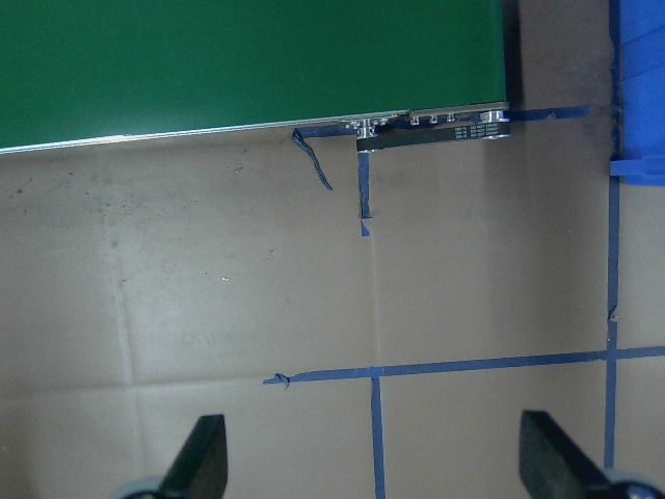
From where this photo was taken, how far away is the spot at pixel (485, 287)? Roughly 47.4 centimetres.
Estimate the distance between the camera and the spot at pixel (581, 298). Looks like 47.6 centimetres.
The spot at pixel (581, 298) from the spot at pixel (485, 287), distance? Roughly 9.6 centimetres in a straight line.
Which one is farther, camera-wise: the spot at pixel (578, 400) or the spot at pixel (121, 123)? It would be the spot at pixel (578, 400).
Of the two, the spot at pixel (163, 48) and the spot at pixel (421, 401), which one is farther back? The spot at pixel (421, 401) sits farther back.
